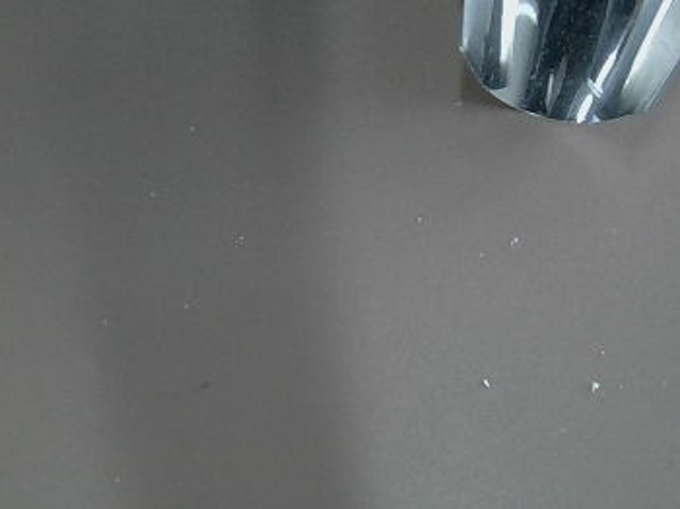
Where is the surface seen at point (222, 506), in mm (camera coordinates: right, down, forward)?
(-45, 97, 356)

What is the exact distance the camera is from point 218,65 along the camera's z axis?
331 mm

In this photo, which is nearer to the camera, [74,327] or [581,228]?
[581,228]

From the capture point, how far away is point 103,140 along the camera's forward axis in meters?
0.340

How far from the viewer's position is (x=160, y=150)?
0.338 metres

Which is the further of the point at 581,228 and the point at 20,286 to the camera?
the point at 20,286

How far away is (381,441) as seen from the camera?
345 millimetres

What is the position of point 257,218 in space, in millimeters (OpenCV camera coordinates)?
(-30, -13, 338)

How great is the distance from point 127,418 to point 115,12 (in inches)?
6.00

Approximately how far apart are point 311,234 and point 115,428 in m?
0.107

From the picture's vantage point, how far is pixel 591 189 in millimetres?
323

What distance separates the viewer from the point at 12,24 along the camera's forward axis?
1.107 feet

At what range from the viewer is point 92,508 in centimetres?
36.2

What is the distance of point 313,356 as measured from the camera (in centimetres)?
34.3

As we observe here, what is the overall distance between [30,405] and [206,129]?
127mm

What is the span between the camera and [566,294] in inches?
12.96

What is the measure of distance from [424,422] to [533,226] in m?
0.085

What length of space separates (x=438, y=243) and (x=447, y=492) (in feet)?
0.316

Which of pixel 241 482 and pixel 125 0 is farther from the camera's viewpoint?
pixel 241 482

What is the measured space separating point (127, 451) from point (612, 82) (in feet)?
0.748

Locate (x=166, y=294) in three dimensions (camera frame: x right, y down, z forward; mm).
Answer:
(-65, 15, 346)
